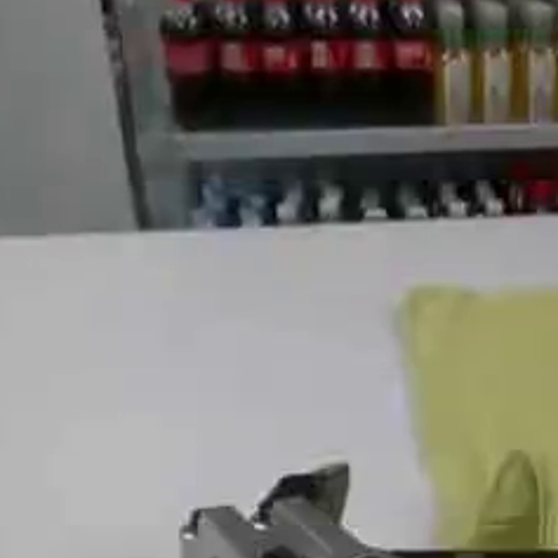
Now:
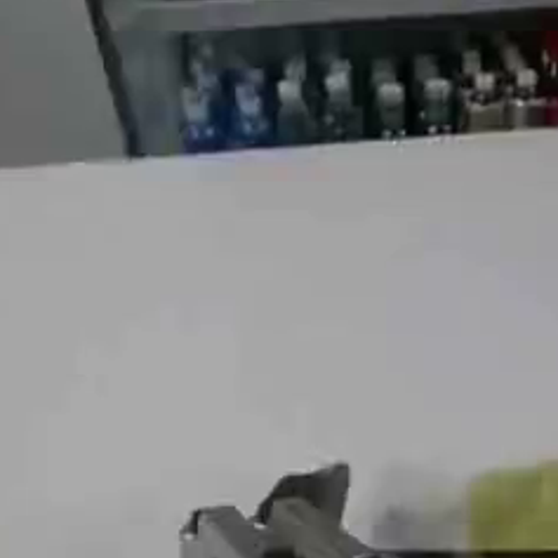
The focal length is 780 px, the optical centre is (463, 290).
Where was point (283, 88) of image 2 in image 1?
[282, 210]
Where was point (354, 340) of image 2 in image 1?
[327, 337]
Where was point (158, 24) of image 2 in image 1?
[179, 152]
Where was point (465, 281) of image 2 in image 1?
[410, 307]
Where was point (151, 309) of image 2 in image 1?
[182, 319]
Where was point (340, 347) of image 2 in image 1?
[316, 341]
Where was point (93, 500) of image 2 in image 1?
[143, 415]
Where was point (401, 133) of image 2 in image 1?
hidden
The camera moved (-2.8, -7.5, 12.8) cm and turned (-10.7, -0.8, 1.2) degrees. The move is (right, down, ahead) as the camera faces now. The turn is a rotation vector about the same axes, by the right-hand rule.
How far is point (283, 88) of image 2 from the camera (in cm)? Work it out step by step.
In image 1: (282, 210)
Lens distortion: small
Corrected for the turn = (282, 210) rotated by (10.7, 0.8, -1.2) degrees = (284, 63)
Shift in y = 63 - 88 = -25 px
Pixels from centre = 63 - 290 = -227 px
Depth = (focal length × move down - pixels from centre × move ahead) / shift = (780 × (-7.5) - (-227) × 12.8) / (-25) = (-5850 - (-2905.6)) / (-25) = -2944.4 / (-25) = 117.8 cm
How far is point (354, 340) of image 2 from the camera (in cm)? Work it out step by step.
In image 1: (327, 337)
Lens distortion: small
Corrected for the turn = (327, 337) rotated by (10.7, 0.8, -1.2) degrees = (337, 194)
Shift in y = 194 - 340 = -146 px
Pixels from centre = 194 - 290 = -96 px
Depth = (focal length × move down - pixels from centre × move ahead) / shift = (780 × (-7.5) - (-96) × 12.8) / (-146) = (-5850 - (-1228.8)) / (-146) = -4621.2 / (-146) = 31.7 cm
